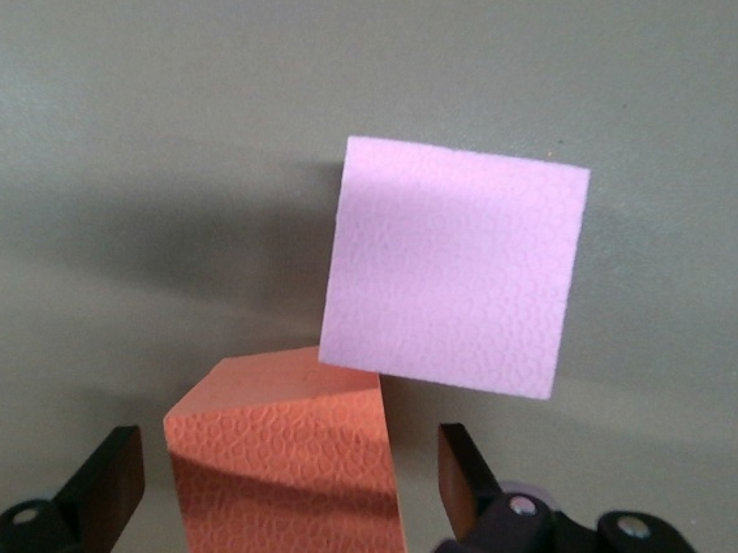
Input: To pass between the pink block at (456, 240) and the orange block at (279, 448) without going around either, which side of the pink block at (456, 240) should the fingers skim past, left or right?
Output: left
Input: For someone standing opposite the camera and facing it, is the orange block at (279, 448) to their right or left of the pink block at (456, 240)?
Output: right
